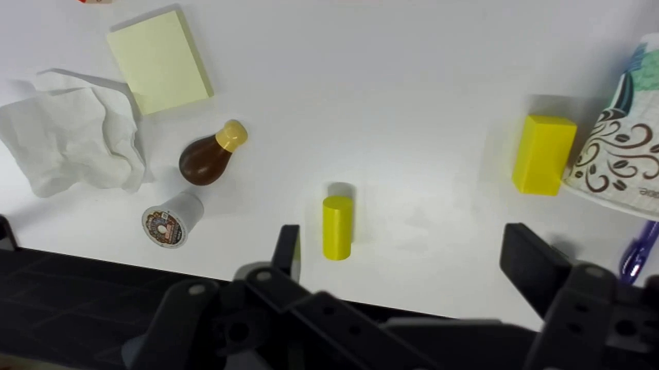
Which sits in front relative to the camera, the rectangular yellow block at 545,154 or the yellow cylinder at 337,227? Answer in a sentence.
Out of the rectangular yellow block at 545,154 and the yellow cylinder at 337,227, closest to the camera is the rectangular yellow block.
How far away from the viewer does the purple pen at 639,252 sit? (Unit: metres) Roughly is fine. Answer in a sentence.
The z-distance from the camera to the purple pen at 639,252 is 0.34m.
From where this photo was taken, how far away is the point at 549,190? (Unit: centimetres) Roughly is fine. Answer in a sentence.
The point at 549,190 is at a depth of 31cm.
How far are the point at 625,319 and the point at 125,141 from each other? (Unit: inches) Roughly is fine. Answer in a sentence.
A straight line from the point at 625,319 to the point at 125,141 would be 16in long.
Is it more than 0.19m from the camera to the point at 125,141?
Yes
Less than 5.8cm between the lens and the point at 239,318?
No
